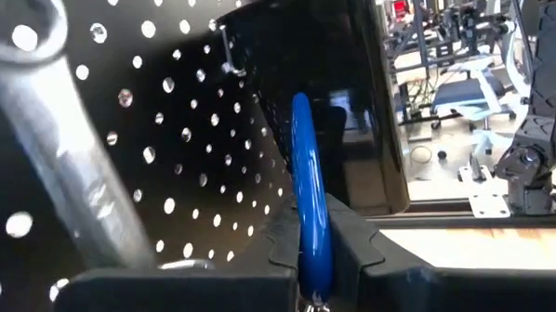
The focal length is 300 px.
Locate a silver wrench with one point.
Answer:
(70, 153)

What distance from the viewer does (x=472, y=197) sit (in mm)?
548

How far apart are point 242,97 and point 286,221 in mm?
133

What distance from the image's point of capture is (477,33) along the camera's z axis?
5.357ft

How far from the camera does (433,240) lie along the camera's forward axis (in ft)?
1.677

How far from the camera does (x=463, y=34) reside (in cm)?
167.0

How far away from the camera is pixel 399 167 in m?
0.167

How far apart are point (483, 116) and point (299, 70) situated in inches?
93.18

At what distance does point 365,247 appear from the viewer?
66 mm

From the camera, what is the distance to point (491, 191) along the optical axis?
1.794 feet

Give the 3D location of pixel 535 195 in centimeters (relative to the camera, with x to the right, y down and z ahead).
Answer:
(39.9, 6.1, 45.4)

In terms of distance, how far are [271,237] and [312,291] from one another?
0.018 m

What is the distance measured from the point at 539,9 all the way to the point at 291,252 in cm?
49.1

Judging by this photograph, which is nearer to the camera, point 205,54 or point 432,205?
point 205,54

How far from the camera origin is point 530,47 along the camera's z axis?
0.397 meters

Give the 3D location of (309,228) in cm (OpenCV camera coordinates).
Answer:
(0.8, 1.9, 8.0)

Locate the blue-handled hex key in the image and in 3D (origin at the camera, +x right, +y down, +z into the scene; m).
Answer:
(310, 200), at (0.009, 0.012, 0.085)

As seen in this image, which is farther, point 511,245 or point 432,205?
point 432,205

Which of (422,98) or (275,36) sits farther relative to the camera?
(422,98)
